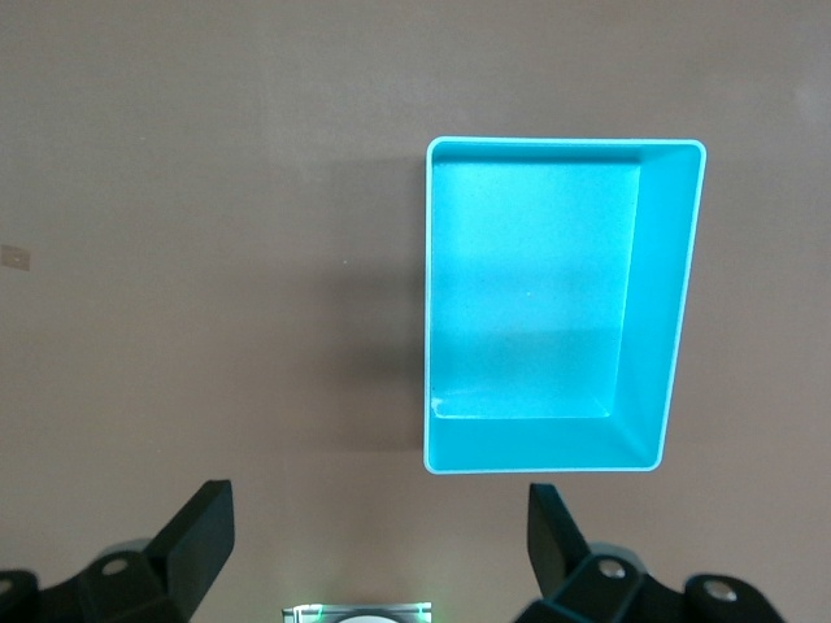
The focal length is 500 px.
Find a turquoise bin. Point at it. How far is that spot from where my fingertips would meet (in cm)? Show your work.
Where the fingertips would meet: at (385, 496), depth ≈ 16.4 cm
Turquoise bin: at (561, 239), depth ≈ 54.4 cm
Forward = object depth - fingertip depth = 54.4 - 16.4 = 38.0 cm
Right of the fingertips ≈ 16.6 cm
Down from the fingertips ≈ -14.0 cm
Distance = sqrt(forward^2 + right^2 + down^2) = sqrt(38.0^2 + 16.6^2 + (-14.0)^2) = 43.8 cm
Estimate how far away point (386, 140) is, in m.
0.515
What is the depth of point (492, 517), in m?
0.630
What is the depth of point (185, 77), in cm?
49.4
